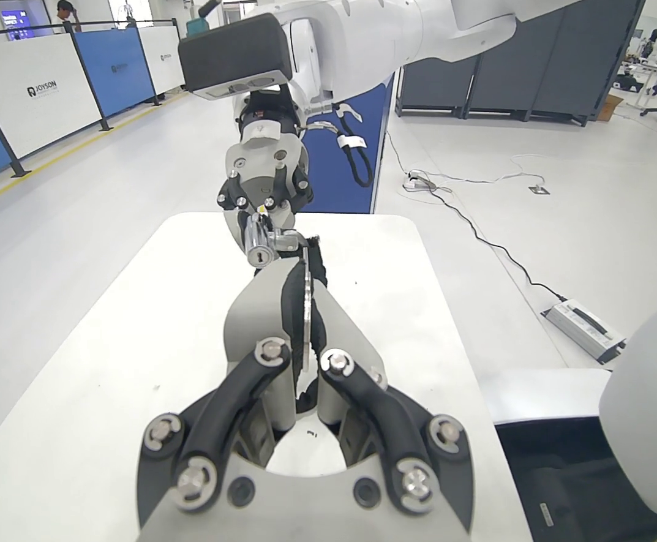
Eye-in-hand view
Looking at the lock at x=259, y=245 and the key at x=307, y=289, what sits nearer the lens is the key.
Looking at the spot at pixel x=343, y=341 and the spot at pixel x=459, y=407, what sits nearer the lens is the spot at pixel x=343, y=341.
Looking at the spot at pixel x=536, y=43 and the spot at pixel x=212, y=38, what sits nearer the lens is the spot at pixel x=212, y=38.
The spot at pixel x=85, y=97 appears at a camera distance of 124.5 inches.
Taking depth into account, the key at x=307, y=289 and the lock at x=259, y=245 are 3.8 inches apart.
The distance between the lens and the spot at pixel x=98, y=68 is 130.2 inches.
The range from the camera to the spot at pixel x=555, y=84 is 136.8 inches.
The 3D distance between the spot at pixel x=343, y=341 and the spot at pixel x=459, y=407 comes to 13.1 inches.
